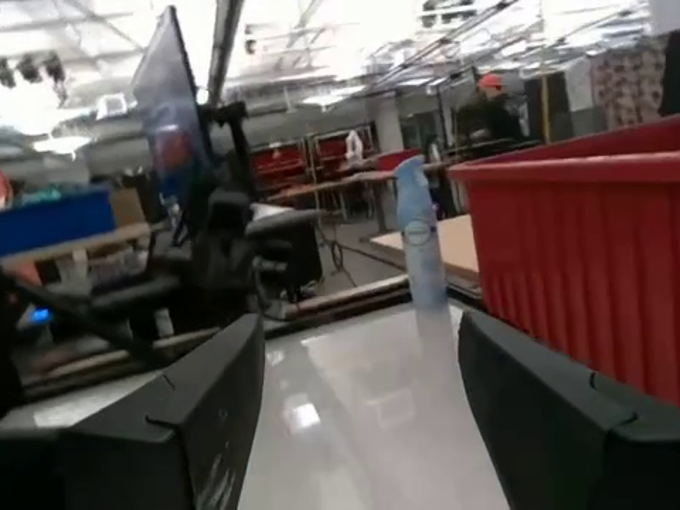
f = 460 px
Give the depth of point <330, 80> relative to the camera. Answer in m.

5.46

So how far away from us is point <264, 485> in this picture? Answer in m.

0.38

Let me know how far beyond point <635, 327> point <116, 128> sits along the viewing direction. Answer in m.

4.30

Looking at this photo, is point <527, 101> farther from the camera than point <26, 21>? Return a boolean.

True

Find the depth of point <19, 36>. Answer in m.

4.16

I want to know how far point <527, 101> is from point <264, 485>. Answer in m.

5.39

